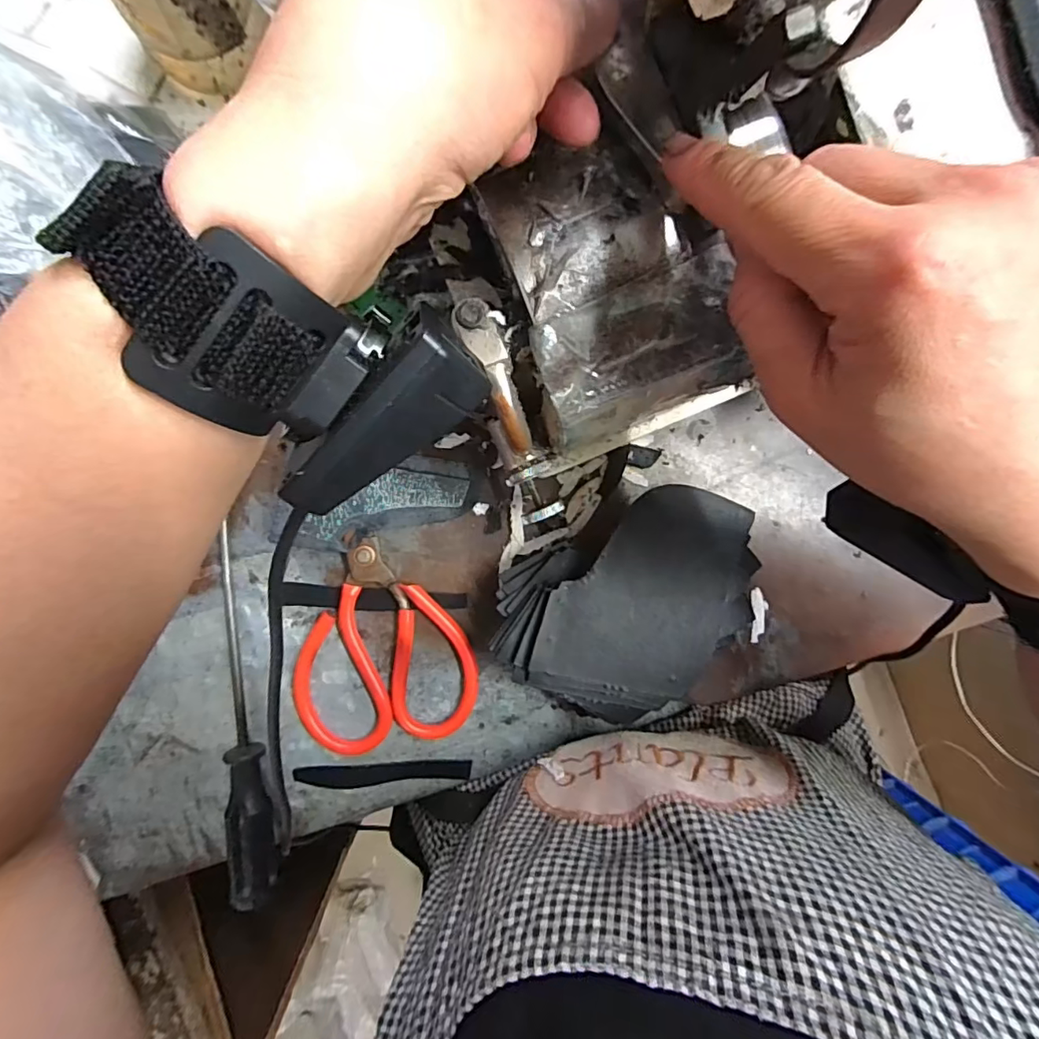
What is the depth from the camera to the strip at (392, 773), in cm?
32.6
